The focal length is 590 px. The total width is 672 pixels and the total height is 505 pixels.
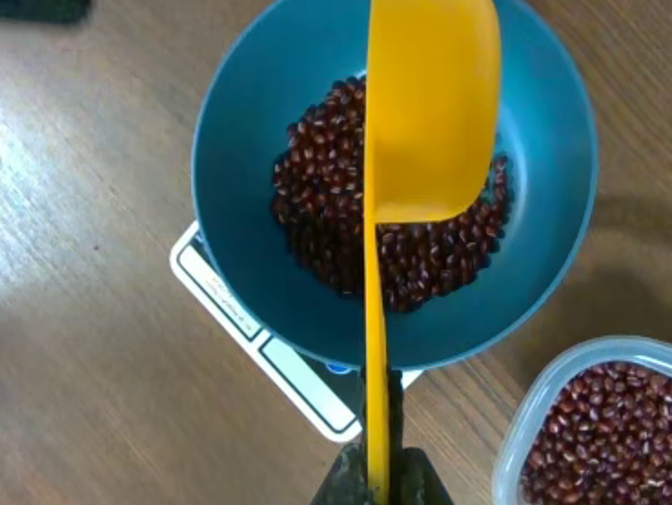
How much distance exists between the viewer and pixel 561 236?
0.781 ft

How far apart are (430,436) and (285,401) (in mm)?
89

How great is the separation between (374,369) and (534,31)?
18.7 centimetres

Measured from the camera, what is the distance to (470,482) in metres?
0.33

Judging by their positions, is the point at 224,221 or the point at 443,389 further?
the point at 443,389

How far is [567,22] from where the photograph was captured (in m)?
0.32

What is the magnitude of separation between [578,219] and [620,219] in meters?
0.10

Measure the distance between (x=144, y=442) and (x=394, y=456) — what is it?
333mm

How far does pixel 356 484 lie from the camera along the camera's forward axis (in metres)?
0.08

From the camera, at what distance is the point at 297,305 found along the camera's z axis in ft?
0.91

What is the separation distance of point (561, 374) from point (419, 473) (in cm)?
18.9

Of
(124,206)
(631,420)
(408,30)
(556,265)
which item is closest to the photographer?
(408,30)

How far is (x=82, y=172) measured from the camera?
39.3 centimetres

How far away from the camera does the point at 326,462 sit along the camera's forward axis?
13.78 inches

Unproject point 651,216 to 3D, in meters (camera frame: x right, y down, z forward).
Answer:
(0.171, -0.020, 0.305)

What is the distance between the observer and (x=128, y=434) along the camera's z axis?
38.4 centimetres

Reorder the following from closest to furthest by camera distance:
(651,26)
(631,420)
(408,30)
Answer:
(408,30), (631,420), (651,26)

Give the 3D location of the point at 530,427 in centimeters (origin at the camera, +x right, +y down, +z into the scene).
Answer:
(8.5, 7.6, 25.0)

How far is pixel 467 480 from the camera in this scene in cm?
32.9

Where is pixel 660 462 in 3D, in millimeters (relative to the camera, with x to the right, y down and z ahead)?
(159, 103, 273)

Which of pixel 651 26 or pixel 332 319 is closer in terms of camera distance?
pixel 332 319

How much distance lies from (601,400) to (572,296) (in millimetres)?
66
